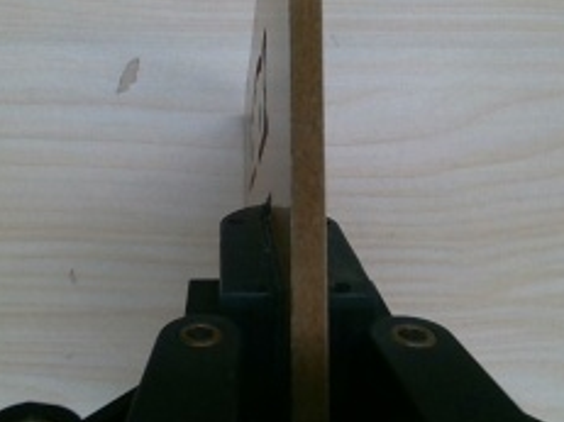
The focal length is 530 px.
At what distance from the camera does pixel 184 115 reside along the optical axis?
0.21 m

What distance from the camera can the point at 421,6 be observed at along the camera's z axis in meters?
0.23

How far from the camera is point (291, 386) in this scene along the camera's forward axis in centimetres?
7.1

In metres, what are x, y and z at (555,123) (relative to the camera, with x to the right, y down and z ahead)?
(0.112, -0.036, 0.231)

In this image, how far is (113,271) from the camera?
193 mm

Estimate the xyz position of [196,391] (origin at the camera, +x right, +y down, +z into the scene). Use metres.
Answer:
(-0.010, 0.022, 0.062)

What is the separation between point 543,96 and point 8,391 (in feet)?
0.79

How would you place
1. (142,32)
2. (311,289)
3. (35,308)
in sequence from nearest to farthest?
(311,289) < (35,308) < (142,32)

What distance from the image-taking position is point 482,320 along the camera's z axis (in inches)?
8.35

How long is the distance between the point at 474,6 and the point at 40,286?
0.21m

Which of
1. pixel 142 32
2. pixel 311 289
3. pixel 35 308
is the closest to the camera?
pixel 311 289

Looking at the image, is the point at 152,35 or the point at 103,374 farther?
the point at 152,35

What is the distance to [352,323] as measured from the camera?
0.08 metres

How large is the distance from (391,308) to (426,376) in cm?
14.3

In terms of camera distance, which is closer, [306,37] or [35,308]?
[306,37]

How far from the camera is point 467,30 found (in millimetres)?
232

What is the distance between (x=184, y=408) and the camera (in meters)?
0.06

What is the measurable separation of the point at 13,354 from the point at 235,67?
0.456 feet

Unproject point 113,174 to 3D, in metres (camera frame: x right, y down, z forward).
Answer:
(-0.065, -0.014, 0.199)

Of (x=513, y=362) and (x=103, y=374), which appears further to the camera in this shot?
(x=513, y=362)

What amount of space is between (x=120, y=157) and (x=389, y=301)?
0.12 metres

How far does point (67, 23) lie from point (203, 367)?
18.5cm

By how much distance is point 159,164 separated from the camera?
20.2cm
